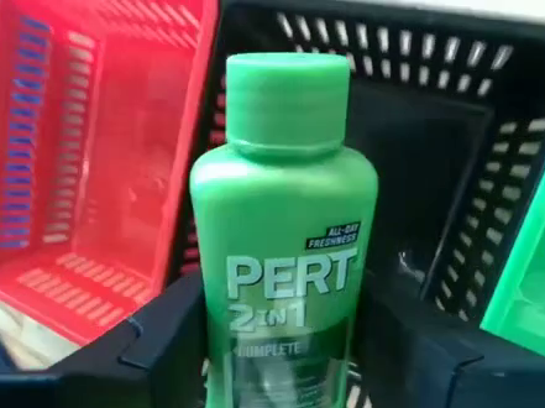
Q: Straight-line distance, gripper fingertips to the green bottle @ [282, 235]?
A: 38 mm.
